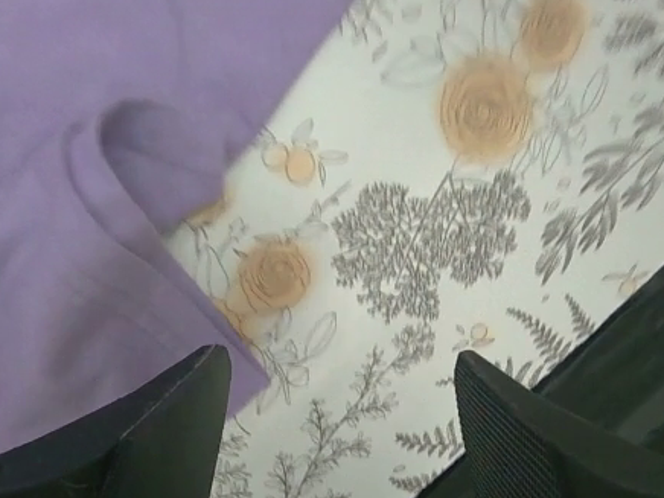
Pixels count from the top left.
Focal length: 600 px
In this picture, how far from the camera is pixel x=14, y=372?
The depth is 8in.
Camera-to-pixel x=64, y=421 range?
Maybe 9in.
quick q: pixel x=622, y=107 farther from cam than pixel x=55, y=54?
yes
Is distance camera to pixel x=314, y=17 smaller than 7in?
no
Estimate the camera's range to pixel x=146, y=57.
Estimated at 8in.
What depth does the camera see pixel x=235, y=418 at?
It's 9in away.
What's the straight distance from pixel x=622, y=107 over to pixel x=14, y=372?
They're about 10in apart.
